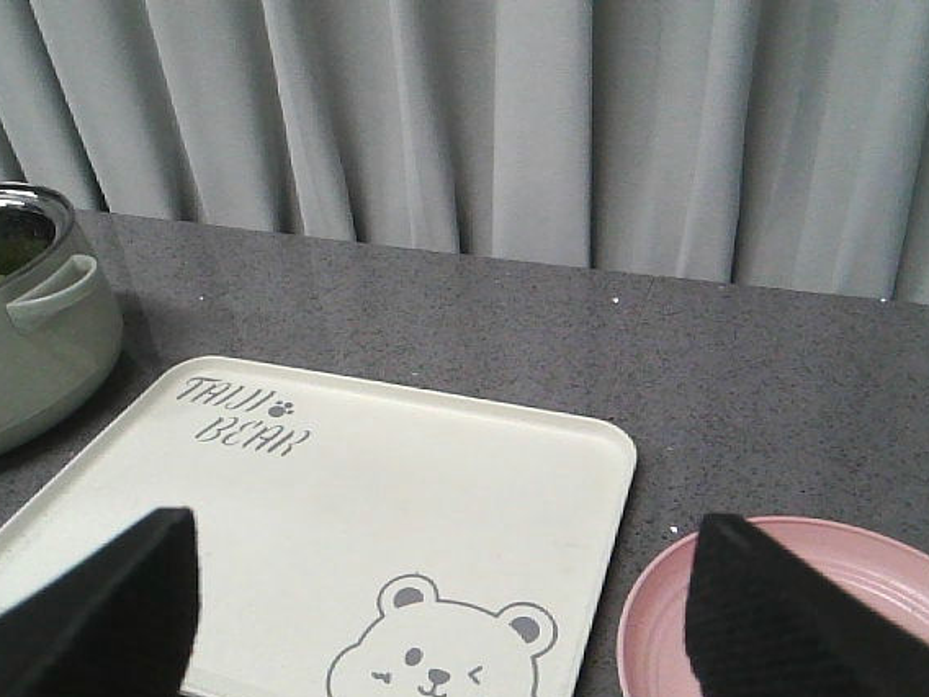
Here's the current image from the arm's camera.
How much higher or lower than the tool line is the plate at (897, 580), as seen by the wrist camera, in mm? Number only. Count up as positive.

-188

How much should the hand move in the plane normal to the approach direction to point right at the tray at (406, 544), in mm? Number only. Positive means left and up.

25, -210

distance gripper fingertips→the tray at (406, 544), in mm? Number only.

391

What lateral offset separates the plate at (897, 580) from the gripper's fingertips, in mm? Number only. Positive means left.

-237

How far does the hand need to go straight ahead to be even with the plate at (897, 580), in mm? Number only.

259

